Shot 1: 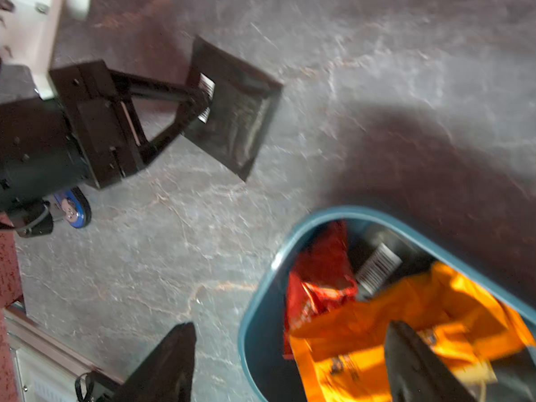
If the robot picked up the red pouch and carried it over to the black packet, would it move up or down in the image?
Up.
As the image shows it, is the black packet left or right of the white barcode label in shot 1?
Left.
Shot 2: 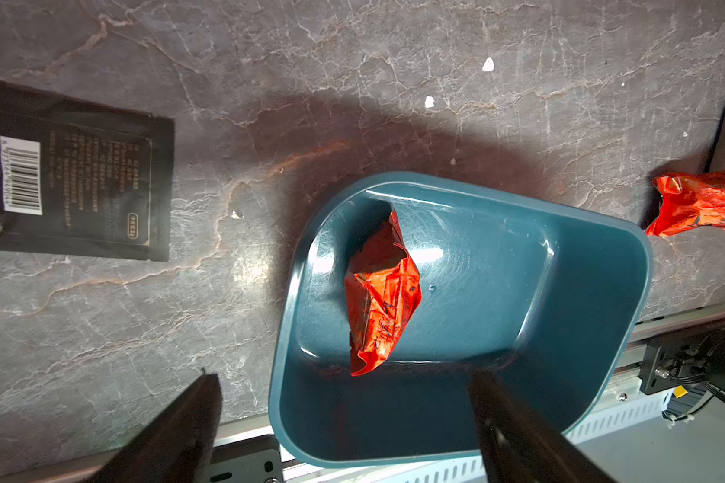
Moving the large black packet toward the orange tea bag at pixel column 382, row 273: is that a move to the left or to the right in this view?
Right.
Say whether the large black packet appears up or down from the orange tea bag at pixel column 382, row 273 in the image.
Up.
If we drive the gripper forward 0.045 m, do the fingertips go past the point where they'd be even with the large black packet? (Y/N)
N.
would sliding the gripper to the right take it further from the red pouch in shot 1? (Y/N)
N.
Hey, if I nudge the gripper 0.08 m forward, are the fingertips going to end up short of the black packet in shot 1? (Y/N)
Y.
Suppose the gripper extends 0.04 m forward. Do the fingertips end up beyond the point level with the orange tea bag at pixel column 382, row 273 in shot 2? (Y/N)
N.
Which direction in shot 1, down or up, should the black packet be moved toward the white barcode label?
Down.
